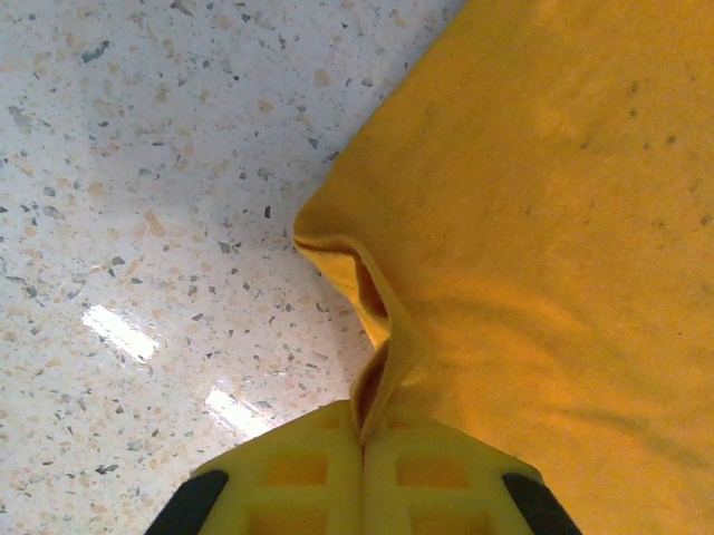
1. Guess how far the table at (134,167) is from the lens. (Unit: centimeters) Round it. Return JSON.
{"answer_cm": 12}
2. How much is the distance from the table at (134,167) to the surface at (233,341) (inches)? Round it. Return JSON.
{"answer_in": 2}
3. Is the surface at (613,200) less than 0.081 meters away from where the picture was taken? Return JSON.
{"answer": false}
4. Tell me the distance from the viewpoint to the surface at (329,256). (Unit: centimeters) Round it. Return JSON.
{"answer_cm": 12}
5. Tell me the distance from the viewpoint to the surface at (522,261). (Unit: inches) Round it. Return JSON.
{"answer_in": 5}
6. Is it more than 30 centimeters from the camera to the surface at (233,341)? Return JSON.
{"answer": false}
